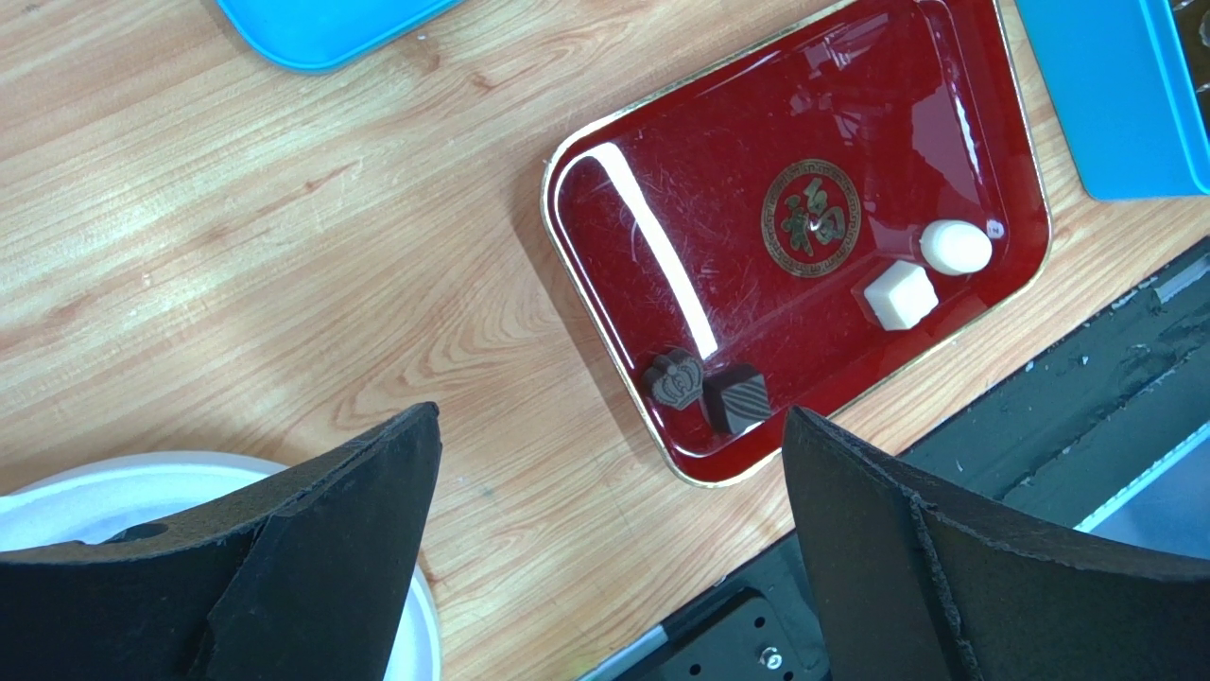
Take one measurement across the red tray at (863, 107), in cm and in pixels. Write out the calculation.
Actual size: about 16.8 cm
Edges: (738, 54), (899, 368)
Size in the image = sqrt((899 - 738)^2 + (368 - 54)^2) = 353 px
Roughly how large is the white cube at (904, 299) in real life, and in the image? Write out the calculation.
Actual size: about 2.9 cm
Edges: (882, 273), (921, 318)
Size in the image = sqrt((921 - 882)^2 + (318 - 273)^2) = 60 px
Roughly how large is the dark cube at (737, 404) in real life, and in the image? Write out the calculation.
Actual size: about 2.9 cm
Edges: (729, 369), (743, 431)
Size in the image = sqrt((743 - 729)^2 + (431 - 369)^2) = 64 px
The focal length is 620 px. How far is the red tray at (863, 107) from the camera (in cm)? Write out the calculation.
Depth = focal length * actual size / size in the image = 620 * 16.8 / 353 = 29.5 cm
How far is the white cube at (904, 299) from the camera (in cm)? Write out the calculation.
Depth = focal length * actual size / size in the image = 620 * 2.9 / 60 = 30.0 cm
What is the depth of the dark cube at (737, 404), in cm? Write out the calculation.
Depth = focal length * actual size / size in the image = 620 * 2.9 / 64 = 28.1 cm
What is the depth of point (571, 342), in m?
0.268
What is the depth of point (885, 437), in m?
0.330
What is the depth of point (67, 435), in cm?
21.7
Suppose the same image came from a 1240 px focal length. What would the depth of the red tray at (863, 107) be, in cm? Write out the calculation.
Depth = focal length * actual size / size in the image = 1240 * 16.8 / 353 = 59.0 cm
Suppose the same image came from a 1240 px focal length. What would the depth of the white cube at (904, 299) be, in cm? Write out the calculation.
Depth = focal length * actual size / size in the image = 1240 * 2.9 / 60 = 59.9 cm
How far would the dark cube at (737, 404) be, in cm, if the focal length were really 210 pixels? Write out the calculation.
Depth = focal length * actual size / size in the image = 210 * 2.9 / 64 = 9.5 cm
